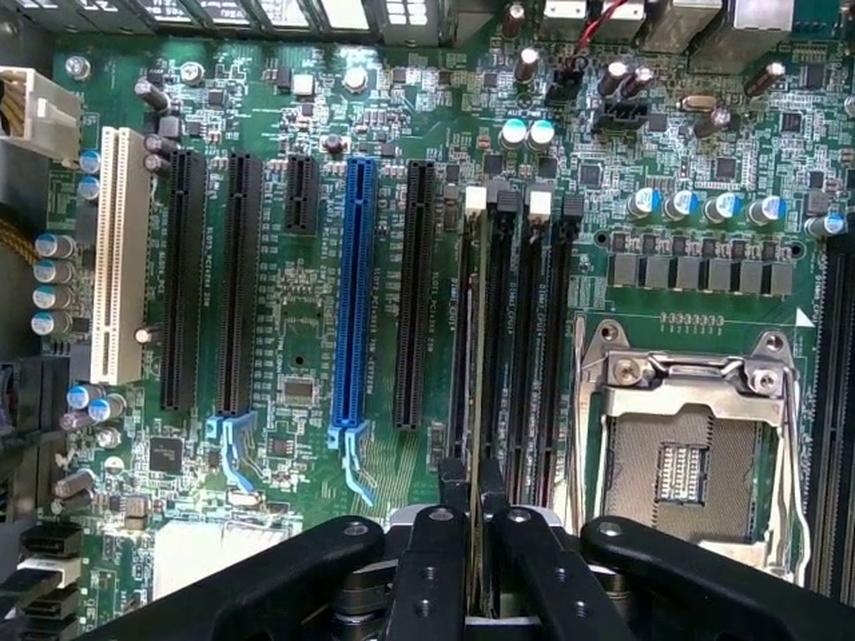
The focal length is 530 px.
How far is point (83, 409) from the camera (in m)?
0.184
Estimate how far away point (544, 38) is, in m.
0.178
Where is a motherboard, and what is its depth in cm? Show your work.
Pixel: (357, 266)
Endpoints: (38, 333), (824, 283)
Apparent size = sqrt((824 - 38)**2 + (333 - 283)**2) = 788 px
Physical size ~ 27.1 cm
Depth = focal length * physical size / apparent size = 530 * 27.1 / 788 = 18.2 cm
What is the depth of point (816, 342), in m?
0.178
